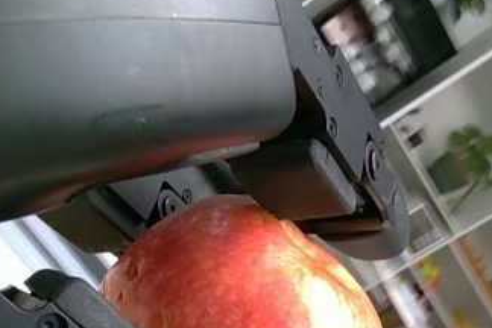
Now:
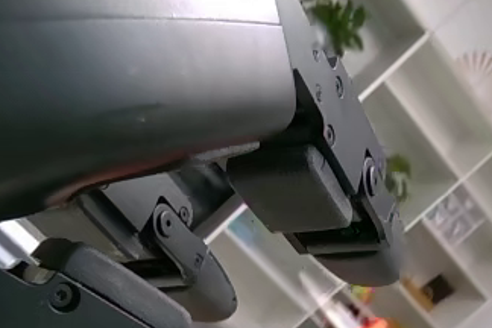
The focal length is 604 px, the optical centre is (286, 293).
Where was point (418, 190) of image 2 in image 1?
out of view
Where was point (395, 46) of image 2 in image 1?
out of view
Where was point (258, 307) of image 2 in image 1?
hidden
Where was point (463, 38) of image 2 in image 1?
out of view
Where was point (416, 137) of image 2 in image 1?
out of view
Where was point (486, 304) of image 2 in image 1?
out of view
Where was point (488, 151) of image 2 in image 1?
out of view
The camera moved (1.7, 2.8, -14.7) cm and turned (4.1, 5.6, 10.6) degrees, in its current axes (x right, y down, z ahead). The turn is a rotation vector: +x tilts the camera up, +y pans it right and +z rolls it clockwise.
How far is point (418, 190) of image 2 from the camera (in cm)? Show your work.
In image 1: out of view, so can't triangulate
Depth by eye ≈ 390.0 cm
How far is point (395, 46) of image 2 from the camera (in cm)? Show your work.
In image 1: out of view, so can't triangulate
Depth by eye ≈ 355.9 cm
